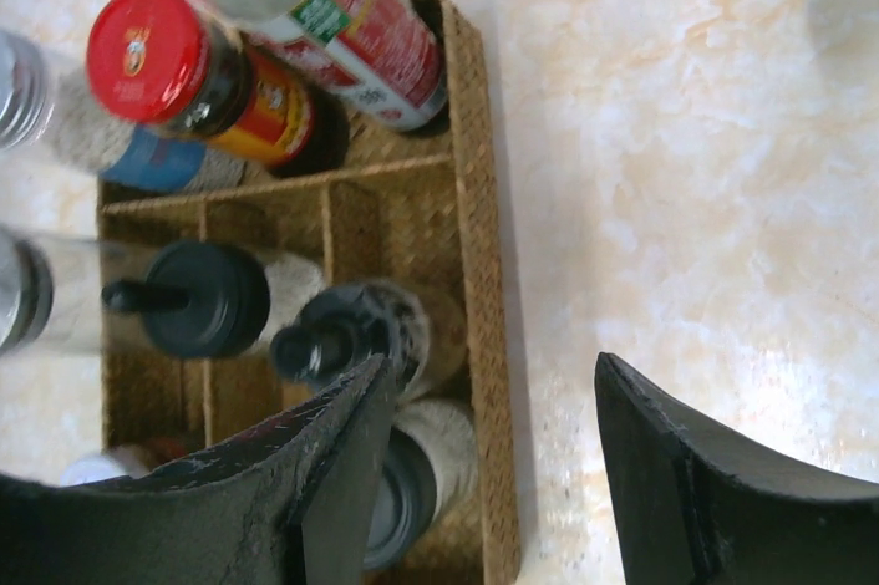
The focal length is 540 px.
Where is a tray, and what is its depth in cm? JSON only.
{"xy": [392, 217], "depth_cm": 36.0}
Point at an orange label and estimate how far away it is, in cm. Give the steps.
Pixel: (268, 136)
Edge pixels: (250, 158), (287, 74)
Size in pixels = √((287 - 250)² + (158 - 74)²) = 92 px
True size ≈ 5.3 cm
Distance = focal length × true size / size in pixels = 540 × 5.3 / 92 = 31.1 cm
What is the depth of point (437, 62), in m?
0.298
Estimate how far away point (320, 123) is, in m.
0.347
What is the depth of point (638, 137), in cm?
32.3
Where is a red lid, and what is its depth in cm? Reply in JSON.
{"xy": [150, 46], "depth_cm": 24.4}
